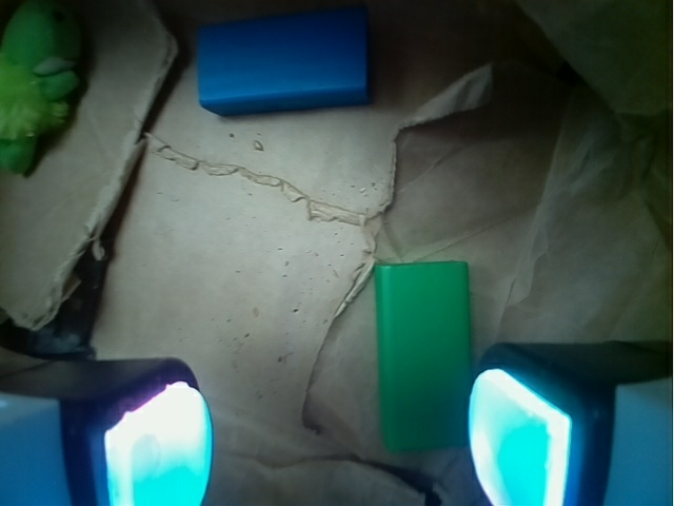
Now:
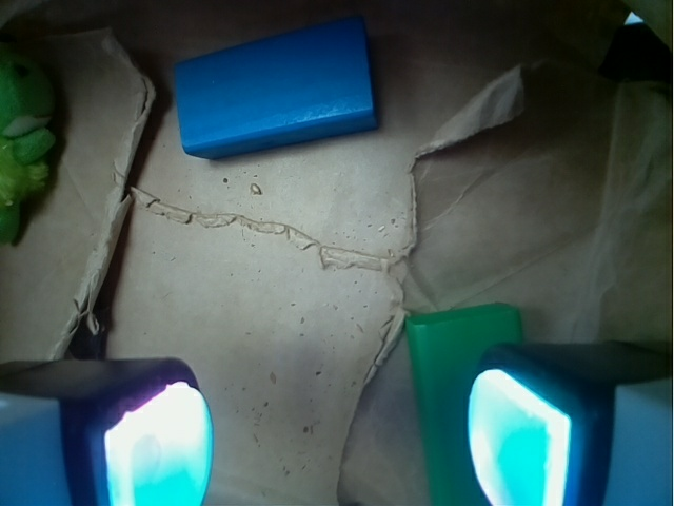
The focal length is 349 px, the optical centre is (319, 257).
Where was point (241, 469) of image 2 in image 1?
[219, 391]
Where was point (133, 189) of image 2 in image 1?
[147, 134]
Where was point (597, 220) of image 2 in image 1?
[540, 199]
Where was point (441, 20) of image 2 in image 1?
[431, 19]
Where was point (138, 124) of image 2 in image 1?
[159, 77]
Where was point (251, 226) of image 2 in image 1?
[250, 177]
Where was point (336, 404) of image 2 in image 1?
[308, 337]
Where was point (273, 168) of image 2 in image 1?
[275, 128]
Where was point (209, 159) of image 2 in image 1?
[219, 115]
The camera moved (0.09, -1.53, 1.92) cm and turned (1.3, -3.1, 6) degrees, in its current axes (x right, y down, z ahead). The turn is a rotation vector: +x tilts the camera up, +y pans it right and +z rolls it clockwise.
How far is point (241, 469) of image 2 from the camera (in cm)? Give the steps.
Same point in image 1: (219, 391)
Lens distortion: too large to triangulate
Depth ≈ 12.3 cm
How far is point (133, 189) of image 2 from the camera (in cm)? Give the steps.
Same point in image 1: (147, 134)
Lens distortion: small
With the camera's turn undone = (147, 134) rotated by (-1.3, 3.1, -6) degrees = (160, 163)
Disparity in x = 160 - 133 = 27 px
Pixels from centre = 160 - 319 = -159 px
Depth = (focal length · move right - pixels from centre · move ahead) / disparity = (349 · 0.09 - (-159) · 1.92) / 27 = (31.41 - (-305.28)) / 27 = 336.69 / 27 = 12.5 cm
